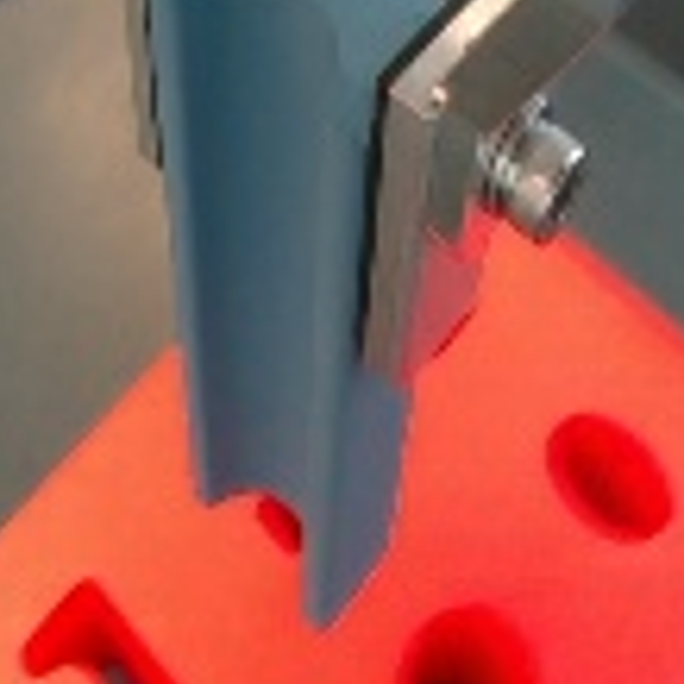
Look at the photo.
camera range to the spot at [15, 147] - 40 cm
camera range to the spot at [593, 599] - 28 cm
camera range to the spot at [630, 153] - 42 cm
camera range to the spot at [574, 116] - 43 cm
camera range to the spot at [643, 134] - 42 cm
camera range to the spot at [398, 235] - 12 cm
